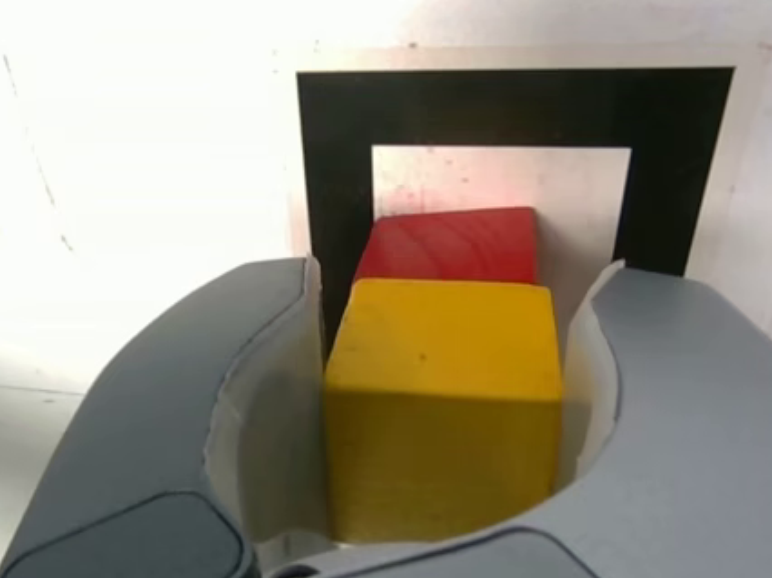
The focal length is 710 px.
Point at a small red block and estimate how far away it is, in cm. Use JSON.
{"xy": [481, 243], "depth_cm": 16.8}
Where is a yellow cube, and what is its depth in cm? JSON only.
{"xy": [432, 466], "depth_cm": 11.4}
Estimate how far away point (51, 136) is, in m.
0.20
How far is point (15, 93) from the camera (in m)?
0.19
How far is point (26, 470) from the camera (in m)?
0.28
